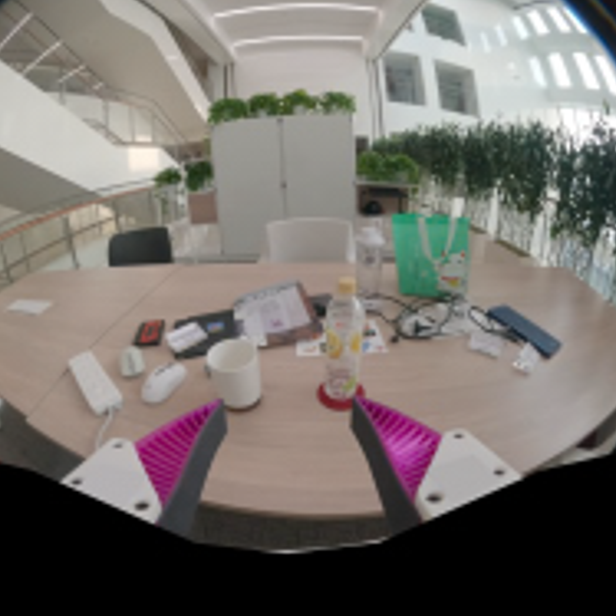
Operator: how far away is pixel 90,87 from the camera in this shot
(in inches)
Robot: About 101.5 inches.
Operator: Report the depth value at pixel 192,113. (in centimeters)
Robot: About 529.6 centimeters.
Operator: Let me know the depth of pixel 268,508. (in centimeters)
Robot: About 31.8 centimeters.
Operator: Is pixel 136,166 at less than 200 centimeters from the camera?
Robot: No.
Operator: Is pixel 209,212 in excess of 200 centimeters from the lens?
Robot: Yes.
